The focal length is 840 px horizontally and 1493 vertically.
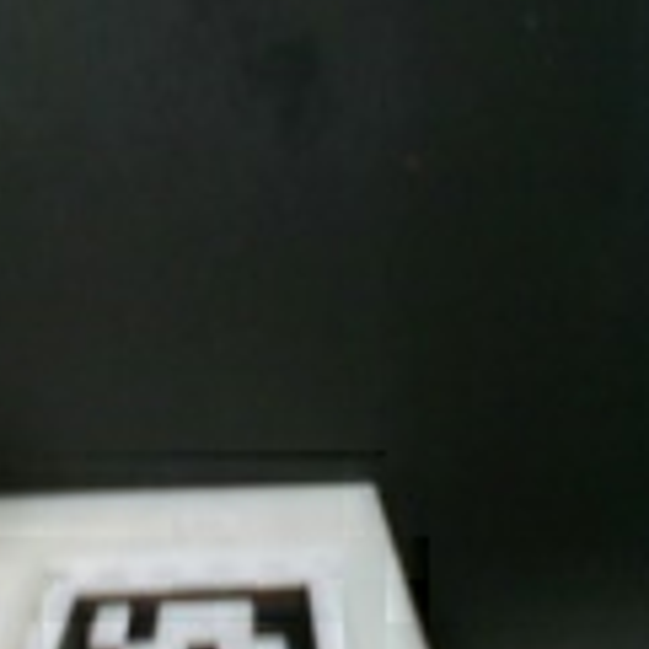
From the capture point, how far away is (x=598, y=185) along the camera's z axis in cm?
8.8

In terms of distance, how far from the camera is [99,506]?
0.284 ft

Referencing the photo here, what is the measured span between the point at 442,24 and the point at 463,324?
1.7 centimetres

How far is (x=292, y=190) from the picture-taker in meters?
0.086

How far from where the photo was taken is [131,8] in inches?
3.30

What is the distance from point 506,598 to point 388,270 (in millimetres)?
24

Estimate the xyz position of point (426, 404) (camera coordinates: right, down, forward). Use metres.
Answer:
(0.011, 0.005, 0.089)

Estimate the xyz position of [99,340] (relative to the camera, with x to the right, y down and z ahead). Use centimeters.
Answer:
(-2.3, 0.1, 8.6)

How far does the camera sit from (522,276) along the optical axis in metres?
0.088

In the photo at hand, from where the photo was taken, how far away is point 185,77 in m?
0.085

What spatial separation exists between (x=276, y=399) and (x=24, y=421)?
1.04 inches

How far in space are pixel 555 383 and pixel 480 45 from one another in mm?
21

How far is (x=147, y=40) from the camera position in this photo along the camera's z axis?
8.4 centimetres

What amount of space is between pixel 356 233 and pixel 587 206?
0.023 m

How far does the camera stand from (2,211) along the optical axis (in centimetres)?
8.5

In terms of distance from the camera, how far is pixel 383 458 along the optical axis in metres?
0.089

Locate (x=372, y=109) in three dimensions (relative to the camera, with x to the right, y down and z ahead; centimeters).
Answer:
(0.5, -1.2, 8.6)

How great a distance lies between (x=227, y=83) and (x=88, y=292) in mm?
19
